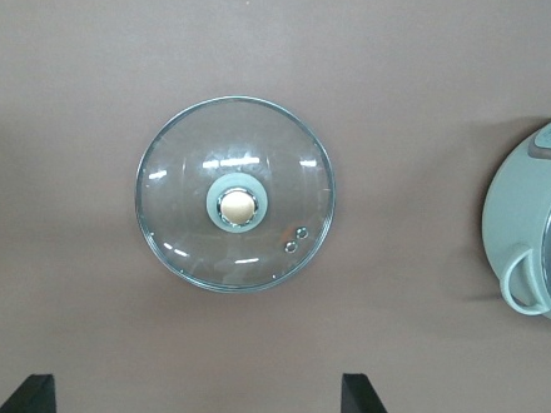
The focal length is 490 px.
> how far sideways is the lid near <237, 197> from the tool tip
Right: 1.7 centimeters.
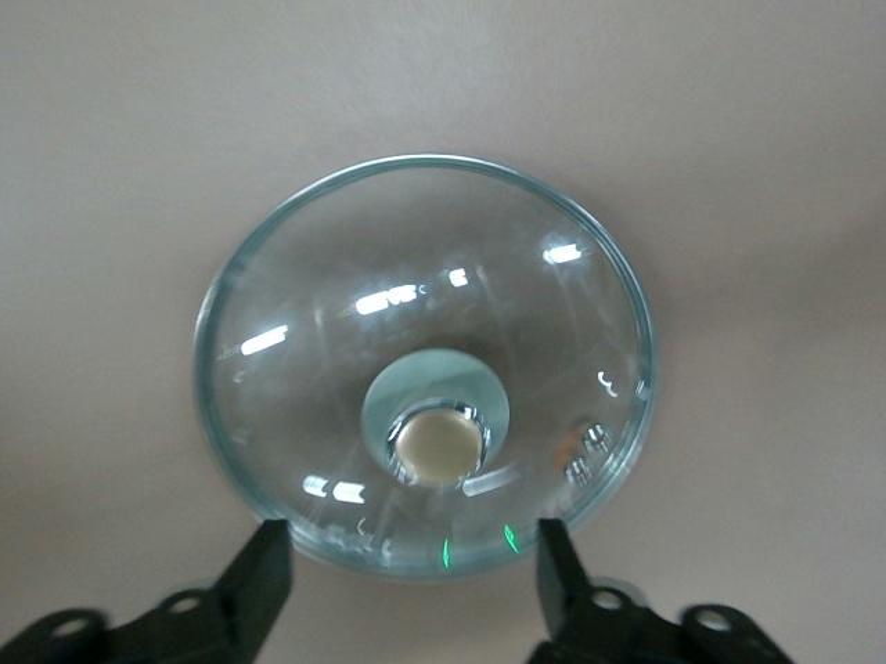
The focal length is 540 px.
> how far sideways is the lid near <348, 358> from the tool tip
Left: 4.1 centimeters.
